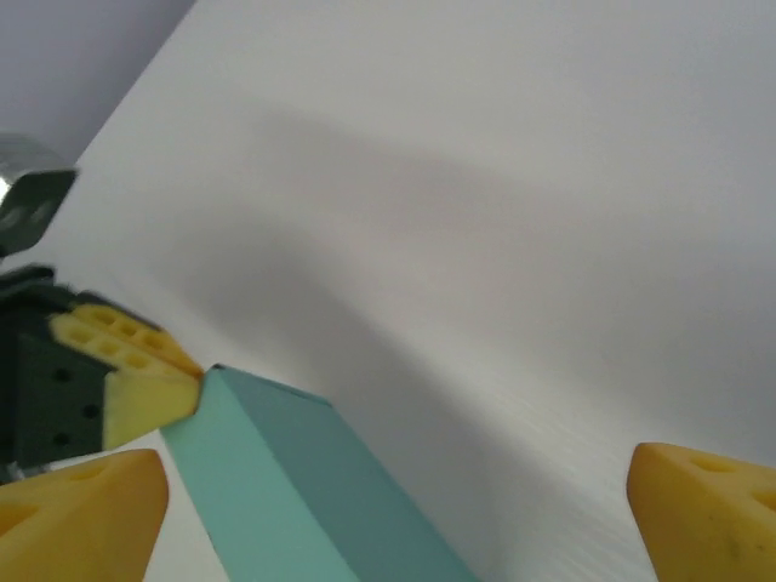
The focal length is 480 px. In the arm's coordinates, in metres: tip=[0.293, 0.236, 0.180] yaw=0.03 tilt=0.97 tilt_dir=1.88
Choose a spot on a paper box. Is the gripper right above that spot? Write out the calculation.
Paper box: pixel (303, 486)
Going straight down, the gripper lands at: (524, 499)
Error right in the image ≈ -0.068 m
Error up in the image ≈ 0.003 m
Image right, in the arm's axes = (cos(yaw), sin(yaw)) = (cos(0.03), sin(0.03)) = (1.000, 0.030)
Image up, in the arm's axes = (-sin(yaw), cos(yaw)) = (-0.030, 1.000)
Move = error right × image right + error up × image up = -0.068 × (1.000, 0.030) + 0.003 × (-0.030, 1.000) = (-0.068, 0.001) m
Target = tip + move = (0.293, 0.236) + (-0.068, 0.001) = (0.225, 0.237) m
Length of the move = √((-0.068)² + 0.001²) = 0.068 m
Lined up (within 0.02 m)? 0.068 ≥ 0.02, so no
